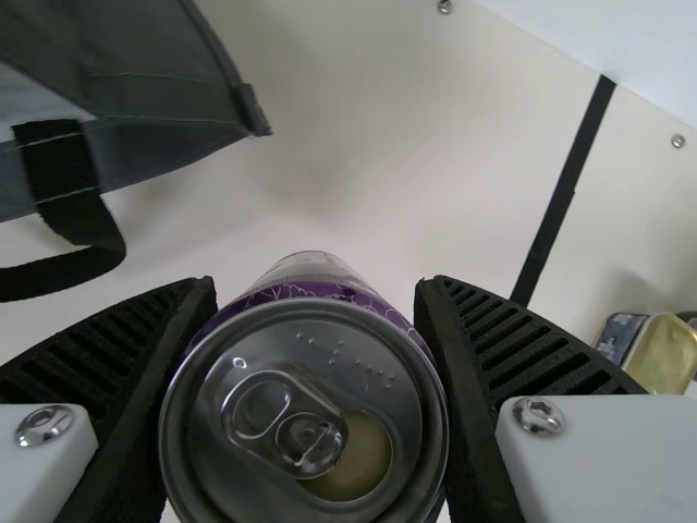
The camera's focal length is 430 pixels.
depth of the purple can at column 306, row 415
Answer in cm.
7.9 centimeters
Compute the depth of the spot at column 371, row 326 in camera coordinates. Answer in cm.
8.5 centimeters
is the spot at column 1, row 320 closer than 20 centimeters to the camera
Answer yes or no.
no
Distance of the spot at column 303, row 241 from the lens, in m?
0.349 meters
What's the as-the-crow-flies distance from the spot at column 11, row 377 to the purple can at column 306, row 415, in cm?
5.2 centimeters
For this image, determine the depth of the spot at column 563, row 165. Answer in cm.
38.7 centimeters
